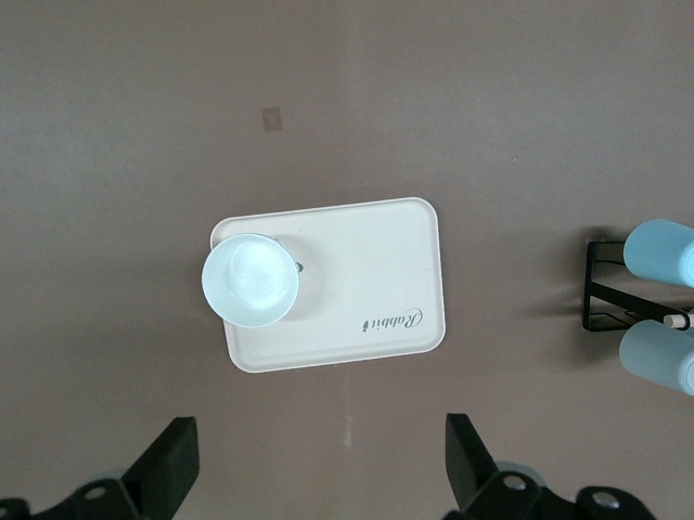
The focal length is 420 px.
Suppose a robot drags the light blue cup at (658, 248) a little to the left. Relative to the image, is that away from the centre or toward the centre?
toward the centre
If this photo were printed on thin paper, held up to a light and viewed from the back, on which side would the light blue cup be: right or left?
left
